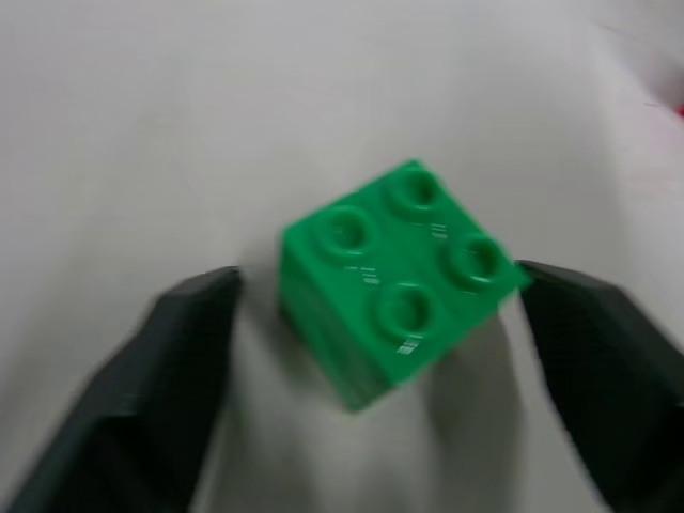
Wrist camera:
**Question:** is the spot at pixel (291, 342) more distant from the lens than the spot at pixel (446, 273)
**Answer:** yes

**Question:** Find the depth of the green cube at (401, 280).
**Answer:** approx. 7.8 centimeters

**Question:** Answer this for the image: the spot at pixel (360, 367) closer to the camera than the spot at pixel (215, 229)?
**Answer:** yes

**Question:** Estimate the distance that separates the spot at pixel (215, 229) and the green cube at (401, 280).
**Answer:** approx. 5.6 centimeters

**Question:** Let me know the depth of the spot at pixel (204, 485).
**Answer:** approx. 8.3 centimeters

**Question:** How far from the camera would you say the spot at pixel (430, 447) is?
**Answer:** approx. 9.2 centimeters

